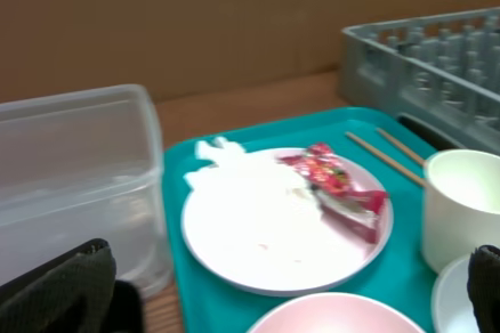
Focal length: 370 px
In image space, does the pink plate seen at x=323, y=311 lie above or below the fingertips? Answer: The pink plate seen at x=323, y=311 appears below the fingertips in the picture.
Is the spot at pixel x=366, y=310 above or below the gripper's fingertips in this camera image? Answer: The spot at pixel x=366, y=310 appears below the gripper's fingertips in the camera image.
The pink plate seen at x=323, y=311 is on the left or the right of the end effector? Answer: The answer is right.
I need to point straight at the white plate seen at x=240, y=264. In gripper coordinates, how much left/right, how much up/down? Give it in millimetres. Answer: The gripper should go 43 millimetres to the left and 161 millimetres down.
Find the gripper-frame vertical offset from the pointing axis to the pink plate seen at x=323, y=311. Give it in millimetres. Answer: In the gripper's own frame, the vertical correction needed to align with the pink plate seen at x=323, y=311 is 135 millimetres down.
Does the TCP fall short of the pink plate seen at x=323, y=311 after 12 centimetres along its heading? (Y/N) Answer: N
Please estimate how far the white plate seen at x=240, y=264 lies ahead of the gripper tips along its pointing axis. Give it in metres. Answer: Roughly 0.153 metres ahead of the tips.
